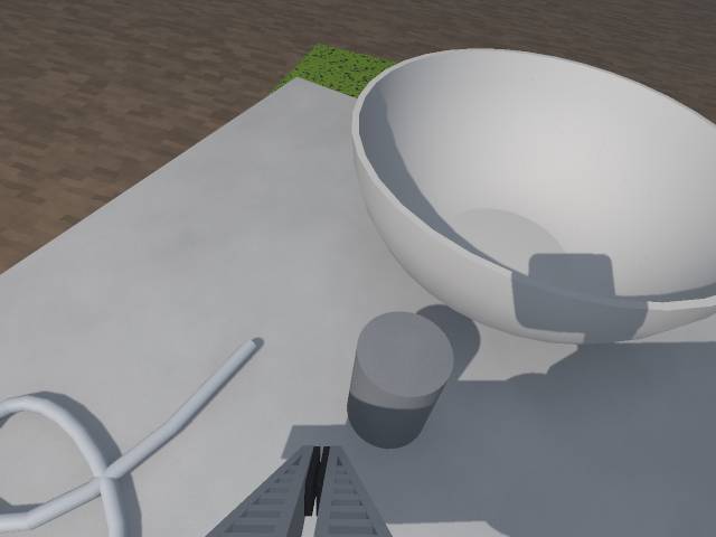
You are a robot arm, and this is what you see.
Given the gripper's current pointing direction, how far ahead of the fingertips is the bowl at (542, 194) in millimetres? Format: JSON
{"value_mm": 124}

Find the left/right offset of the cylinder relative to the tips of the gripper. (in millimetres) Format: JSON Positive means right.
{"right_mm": 25}

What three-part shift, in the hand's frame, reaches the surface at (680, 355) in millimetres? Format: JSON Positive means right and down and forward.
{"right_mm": 169, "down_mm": -22, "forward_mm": 71}

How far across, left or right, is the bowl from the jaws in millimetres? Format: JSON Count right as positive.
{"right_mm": 124}

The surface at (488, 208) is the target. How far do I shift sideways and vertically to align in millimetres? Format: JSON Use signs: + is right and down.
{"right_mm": 91, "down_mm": -101}

